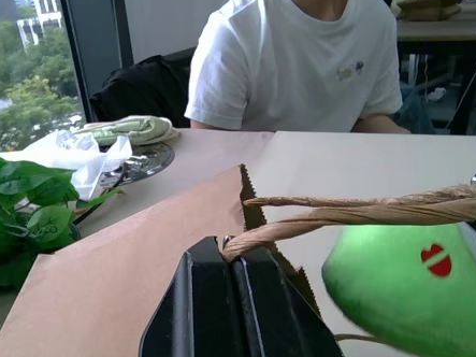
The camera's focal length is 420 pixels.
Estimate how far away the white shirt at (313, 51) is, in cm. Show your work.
True size ≈ 42.7 cm
Edges: (196, 50), (396, 52)
Apparent size = √((396 - 196)² + (52 - 50)²) = 200 px
Depth = focal length × true size / apparent size = 420 × 42.7 / 200 = 89.7 cm
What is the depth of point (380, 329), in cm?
12.0
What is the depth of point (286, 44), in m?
0.822
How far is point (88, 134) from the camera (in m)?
0.640
